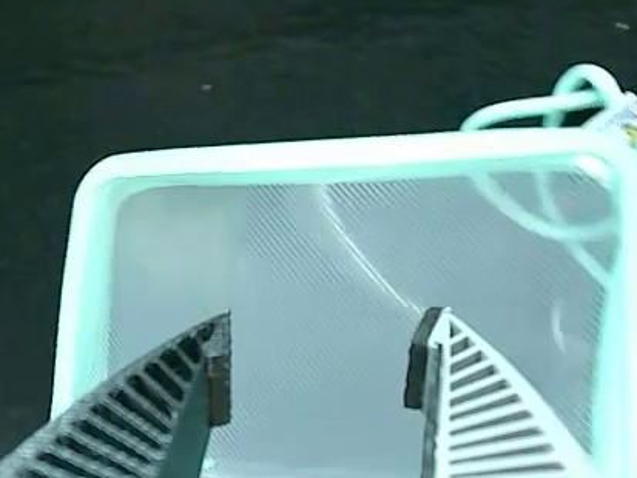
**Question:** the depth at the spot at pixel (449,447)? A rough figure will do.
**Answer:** 0.10 m

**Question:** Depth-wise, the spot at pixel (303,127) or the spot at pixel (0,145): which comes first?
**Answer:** the spot at pixel (303,127)

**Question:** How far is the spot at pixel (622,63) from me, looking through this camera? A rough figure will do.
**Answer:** 0.24 m

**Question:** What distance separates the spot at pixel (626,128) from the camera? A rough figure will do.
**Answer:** 0.24 m

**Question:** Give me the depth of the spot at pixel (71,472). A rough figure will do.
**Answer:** 0.09 m

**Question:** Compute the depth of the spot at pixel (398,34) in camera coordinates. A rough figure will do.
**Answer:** 0.27 m

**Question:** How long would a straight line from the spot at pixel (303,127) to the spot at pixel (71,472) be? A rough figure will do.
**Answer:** 0.20 m

